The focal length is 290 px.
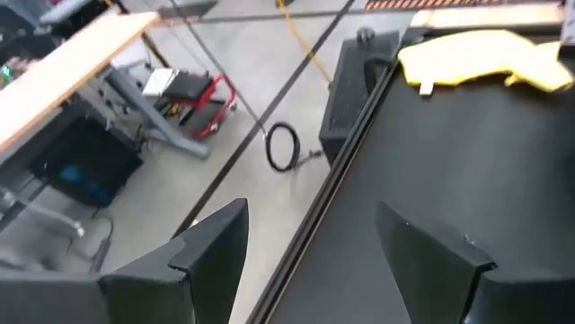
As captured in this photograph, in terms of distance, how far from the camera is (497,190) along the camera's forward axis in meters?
0.434

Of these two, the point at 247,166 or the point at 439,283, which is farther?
the point at 247,166

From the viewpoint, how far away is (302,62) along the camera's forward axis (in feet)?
7.854

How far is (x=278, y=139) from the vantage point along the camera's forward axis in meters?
1.844

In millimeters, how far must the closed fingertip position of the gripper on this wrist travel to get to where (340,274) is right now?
366

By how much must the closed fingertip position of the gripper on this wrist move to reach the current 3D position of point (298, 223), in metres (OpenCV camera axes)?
(0.035, 0.280, 1.385)

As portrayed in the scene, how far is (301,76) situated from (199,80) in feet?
2.507

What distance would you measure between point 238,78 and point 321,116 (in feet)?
3.416

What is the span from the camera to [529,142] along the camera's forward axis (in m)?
0.461

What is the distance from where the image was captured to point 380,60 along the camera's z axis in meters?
0.665

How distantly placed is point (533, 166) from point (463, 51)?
27.2cm

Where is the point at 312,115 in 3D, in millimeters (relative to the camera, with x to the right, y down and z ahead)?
(149, -332, 1954)

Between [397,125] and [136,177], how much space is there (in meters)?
2.161

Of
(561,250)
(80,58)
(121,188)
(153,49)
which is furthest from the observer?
(153,49)

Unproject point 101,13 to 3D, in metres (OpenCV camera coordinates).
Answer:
(-1.423, -1.144, 2.178)

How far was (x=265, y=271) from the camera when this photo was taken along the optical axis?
4.604 feet

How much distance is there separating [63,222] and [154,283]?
2.675m

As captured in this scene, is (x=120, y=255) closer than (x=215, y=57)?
Yes

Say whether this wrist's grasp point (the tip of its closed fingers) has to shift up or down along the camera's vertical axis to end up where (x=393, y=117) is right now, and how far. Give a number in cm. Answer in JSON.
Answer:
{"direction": "up", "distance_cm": 11.6}

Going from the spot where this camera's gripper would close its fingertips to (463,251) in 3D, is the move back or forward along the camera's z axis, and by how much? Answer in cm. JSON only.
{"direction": "back", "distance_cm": 4.4}

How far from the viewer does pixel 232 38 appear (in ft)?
10.311

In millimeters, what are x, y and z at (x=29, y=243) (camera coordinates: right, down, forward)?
(-1920, 575, 2120)

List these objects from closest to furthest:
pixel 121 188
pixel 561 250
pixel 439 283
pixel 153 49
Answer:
1. pixel 439 283
2. pixel 561 250
3. pixel 121 188
4. pixel 153 49

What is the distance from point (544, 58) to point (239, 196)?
150.5 cm

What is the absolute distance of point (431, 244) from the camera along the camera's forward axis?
74 millimetres

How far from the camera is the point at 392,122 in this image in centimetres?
58.3

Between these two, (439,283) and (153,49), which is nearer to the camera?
(439,283)
